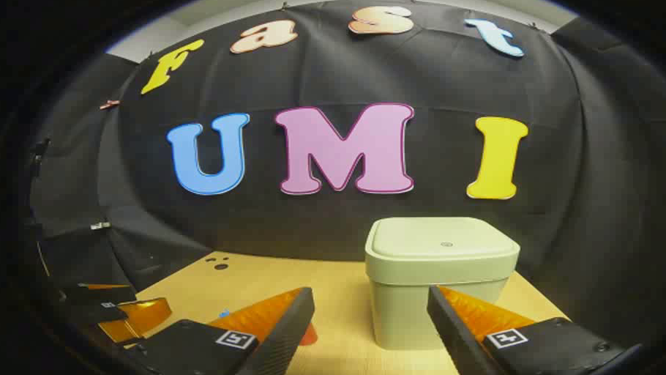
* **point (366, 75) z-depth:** 0.551 m
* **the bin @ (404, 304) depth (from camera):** 0.261 m
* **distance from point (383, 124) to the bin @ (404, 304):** 0.482 m
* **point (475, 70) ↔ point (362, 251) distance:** 0.762 m
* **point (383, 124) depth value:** 0.573 m
